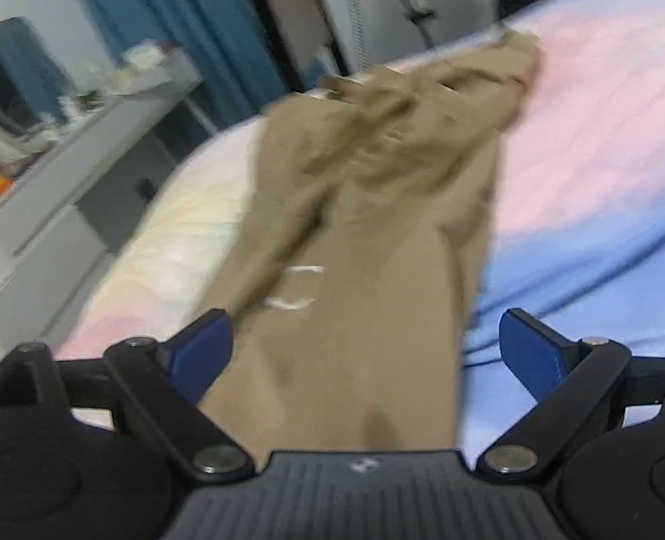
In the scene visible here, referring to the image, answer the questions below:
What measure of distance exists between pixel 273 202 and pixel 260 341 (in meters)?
0.179

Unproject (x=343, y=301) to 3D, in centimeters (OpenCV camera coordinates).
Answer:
(0.7, 2.0, 31.2)

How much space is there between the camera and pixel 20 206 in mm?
1097

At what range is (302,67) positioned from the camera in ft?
3.484

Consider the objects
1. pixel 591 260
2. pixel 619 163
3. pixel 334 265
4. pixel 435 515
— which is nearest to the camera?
pixel 435 515

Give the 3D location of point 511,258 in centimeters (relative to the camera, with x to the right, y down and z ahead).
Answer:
(10.5, -0.5, 28.0)

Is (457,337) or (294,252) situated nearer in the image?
(457,337)

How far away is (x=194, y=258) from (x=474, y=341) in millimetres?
314

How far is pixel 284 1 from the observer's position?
1008 millimetres

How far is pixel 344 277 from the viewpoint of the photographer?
33.2 cm

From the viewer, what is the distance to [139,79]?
1576 mm

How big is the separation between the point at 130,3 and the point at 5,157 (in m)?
0.885

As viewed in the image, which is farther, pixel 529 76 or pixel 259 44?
pixel 259 44

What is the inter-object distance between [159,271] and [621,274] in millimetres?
427

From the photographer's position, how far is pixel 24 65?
1.496m

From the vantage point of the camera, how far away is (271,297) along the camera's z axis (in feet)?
1.181

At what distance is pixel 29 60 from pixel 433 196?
1852mm

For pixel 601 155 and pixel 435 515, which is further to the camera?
pixel 601 155

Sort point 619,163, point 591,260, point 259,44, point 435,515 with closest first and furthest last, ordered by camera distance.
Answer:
1. point 435,515
2. point 591,260
3. point 619,163
4. point 259,44

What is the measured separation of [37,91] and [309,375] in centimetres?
183.7

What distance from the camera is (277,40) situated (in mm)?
986

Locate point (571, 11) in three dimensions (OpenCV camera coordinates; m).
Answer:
(0.262, -0.279, 0.444)

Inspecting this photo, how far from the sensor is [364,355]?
0.877 ft
